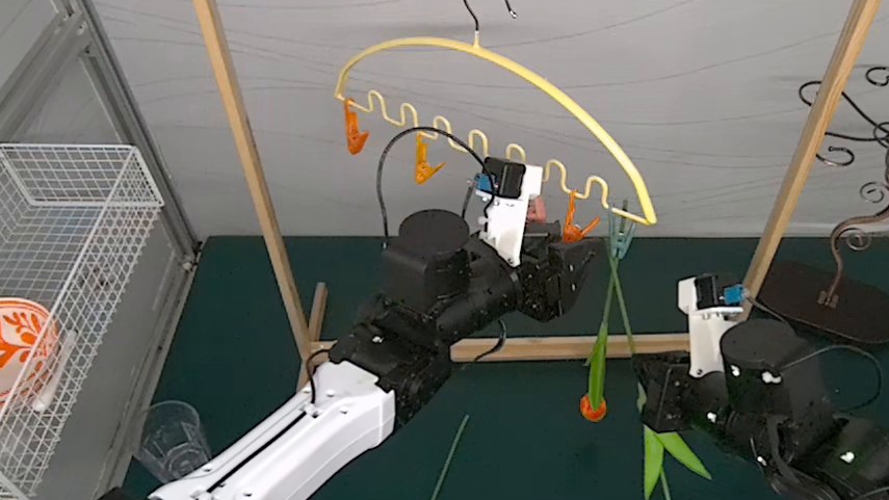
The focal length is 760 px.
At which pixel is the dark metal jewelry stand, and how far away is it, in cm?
(830, 297), 113.8 cm
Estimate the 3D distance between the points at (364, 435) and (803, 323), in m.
0.759
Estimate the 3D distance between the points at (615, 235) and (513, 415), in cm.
34.9
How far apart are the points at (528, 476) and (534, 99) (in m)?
0.483
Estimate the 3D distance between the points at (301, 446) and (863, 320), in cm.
89.4
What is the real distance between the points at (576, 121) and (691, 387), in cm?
26.7
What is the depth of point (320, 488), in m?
0.551
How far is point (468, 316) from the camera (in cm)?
66.5
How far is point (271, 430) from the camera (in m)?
0.521
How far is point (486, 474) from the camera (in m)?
0.969
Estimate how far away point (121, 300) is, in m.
0.745
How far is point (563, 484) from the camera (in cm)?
95.9
